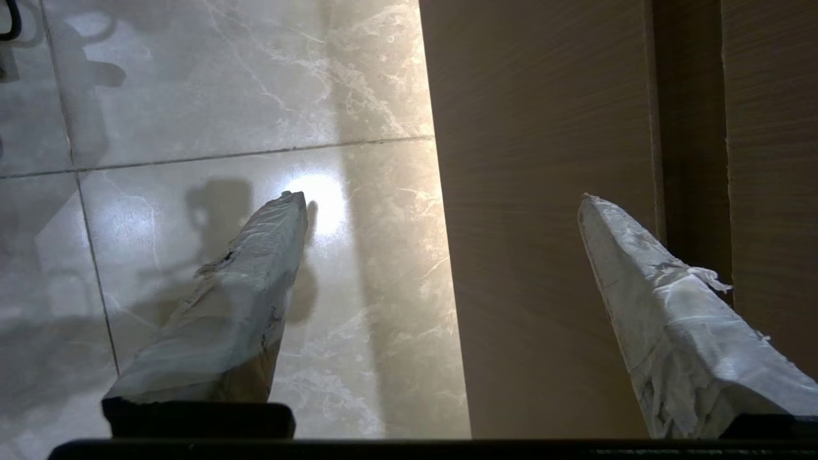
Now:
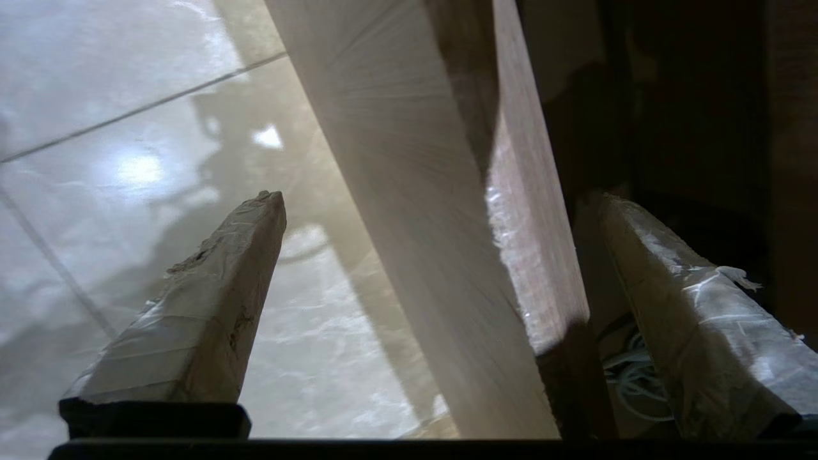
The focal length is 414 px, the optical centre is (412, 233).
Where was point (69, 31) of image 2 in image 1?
[185, 94]
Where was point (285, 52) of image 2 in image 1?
[332, 145]
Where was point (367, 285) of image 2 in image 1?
[343, 347]
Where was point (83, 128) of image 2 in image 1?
[164, 159]
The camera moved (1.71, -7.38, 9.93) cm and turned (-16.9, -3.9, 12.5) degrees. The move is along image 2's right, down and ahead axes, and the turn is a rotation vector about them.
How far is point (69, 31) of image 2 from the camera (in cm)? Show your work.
Same point in image 1: (185, 94)
Lens distortion: small
Without the rotation = (185, 94) rotated by (16.9, 3.9, -12.5) degrees = (152, 8)
Parallax in x = 152 − 69 = 83 px
Pixels from centre = 152 − 412 = -260 px
Depth = (focal length × move right − pixels from centre × move ahead) / parallax = (414 × 1.71 − (-260) × 9.93) / 83 = (707.94 − (-2581.8)) / 83 = 3289.74 / 83 = 39.6 cm
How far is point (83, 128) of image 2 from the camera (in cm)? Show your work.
Same point in image 1: (164, 159)
Lens distortion: small
Without the rotation = (164, 159) rotated by (16.9, 3.9, -12.5) degrees = (159, 87)
Parallax in x = 159 − 83 = 76 px
Pixels from centre = 159 − 412 = -253 px
Depth = (focal length × move right − pixels from centre × move ahead) / parallax = (414 × 1.71 − (-253) × 9.93) / 76 = (707.94 − (-2512.29)) / 76 = 3220.23 / 76 = 42.4 cm
